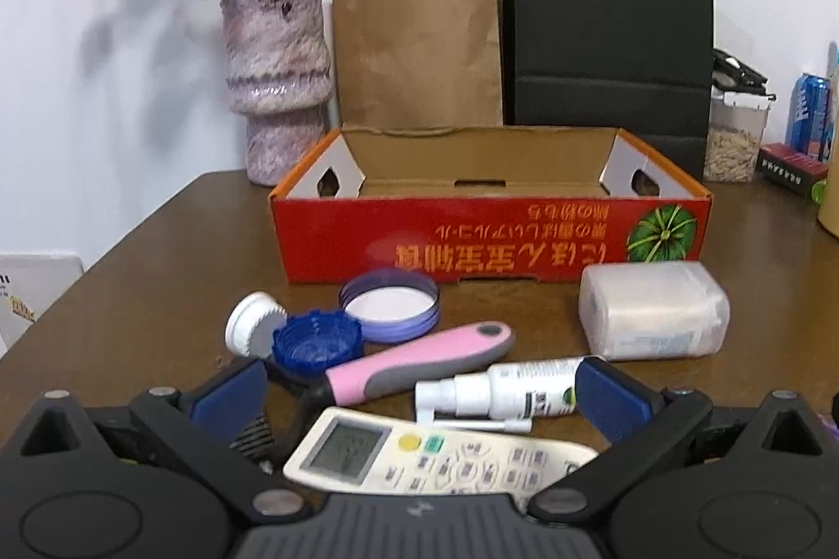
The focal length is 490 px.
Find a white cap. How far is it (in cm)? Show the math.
Position in the image: (248, 322)
Edges: (229, 315), (273, 334)
Span in pixels = sqrt((273 - 229)**2 + (334 - 315)**2) = 48 px
Real span ~ 2.8 cm
Depth = focal length * real span / span in pixels = 490 * 2.8 / 48 = 28.6 cm
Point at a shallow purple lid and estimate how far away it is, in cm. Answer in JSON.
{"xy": [389, 299], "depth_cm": 33.4}
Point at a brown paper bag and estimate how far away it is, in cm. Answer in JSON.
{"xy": [416, 43], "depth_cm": 55.6}
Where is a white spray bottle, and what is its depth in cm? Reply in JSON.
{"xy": [506, 390], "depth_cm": 22.5}
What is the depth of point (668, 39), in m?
0.49
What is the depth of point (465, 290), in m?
0.35
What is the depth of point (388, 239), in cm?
34.7
